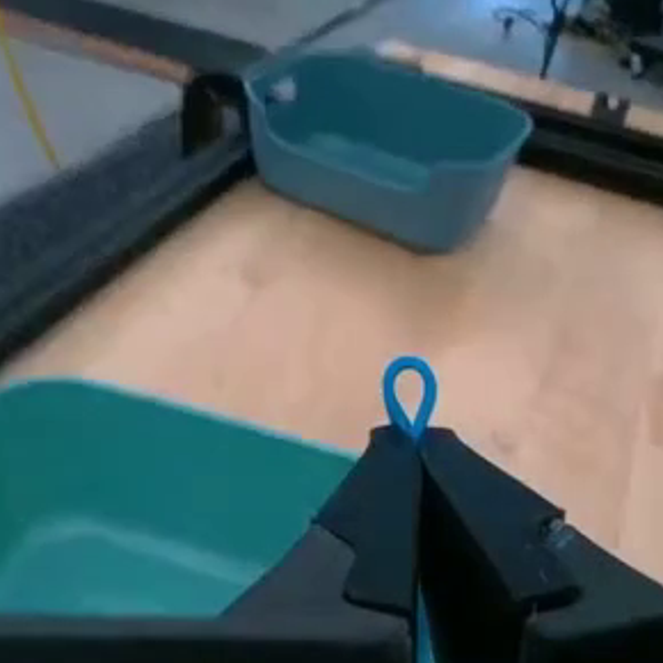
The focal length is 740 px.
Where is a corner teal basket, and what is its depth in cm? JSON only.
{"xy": [387, 145], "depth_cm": 48.9}
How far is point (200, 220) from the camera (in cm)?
41.8
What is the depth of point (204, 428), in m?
0.224
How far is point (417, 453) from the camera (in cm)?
9.7
